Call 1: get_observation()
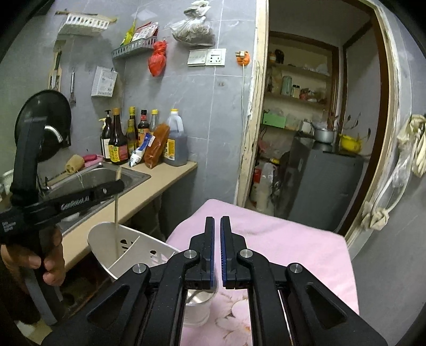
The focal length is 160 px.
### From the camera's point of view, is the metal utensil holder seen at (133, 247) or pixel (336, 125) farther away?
pixel (336, 125)

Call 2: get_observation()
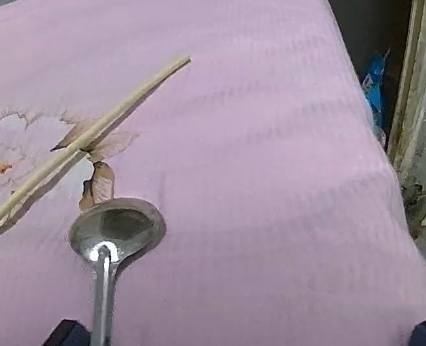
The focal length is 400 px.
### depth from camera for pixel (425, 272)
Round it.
13cm

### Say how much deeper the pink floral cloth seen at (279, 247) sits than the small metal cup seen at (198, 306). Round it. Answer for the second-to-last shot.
22cm

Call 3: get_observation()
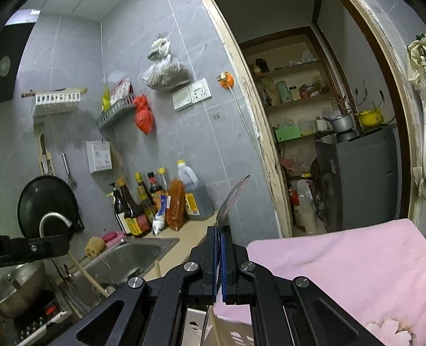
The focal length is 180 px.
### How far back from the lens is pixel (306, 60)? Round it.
144cm

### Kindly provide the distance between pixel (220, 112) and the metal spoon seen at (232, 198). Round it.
60cm

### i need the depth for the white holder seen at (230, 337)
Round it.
12cm

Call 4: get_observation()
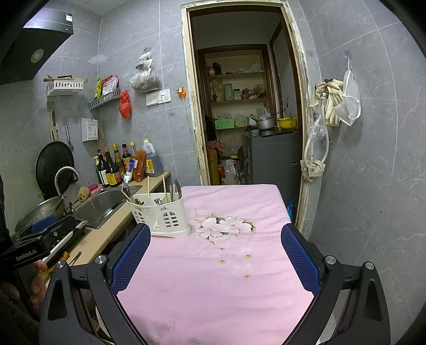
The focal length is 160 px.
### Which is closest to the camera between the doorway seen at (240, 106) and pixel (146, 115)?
pixel (146, 115)

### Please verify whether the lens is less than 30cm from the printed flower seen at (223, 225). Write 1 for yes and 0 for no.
0

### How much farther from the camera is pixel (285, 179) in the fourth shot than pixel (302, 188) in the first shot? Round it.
43cm

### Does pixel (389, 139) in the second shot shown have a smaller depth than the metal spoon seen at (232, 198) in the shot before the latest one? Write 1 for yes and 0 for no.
0

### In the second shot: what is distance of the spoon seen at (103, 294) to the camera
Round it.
13cm

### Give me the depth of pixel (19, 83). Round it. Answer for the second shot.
25cm

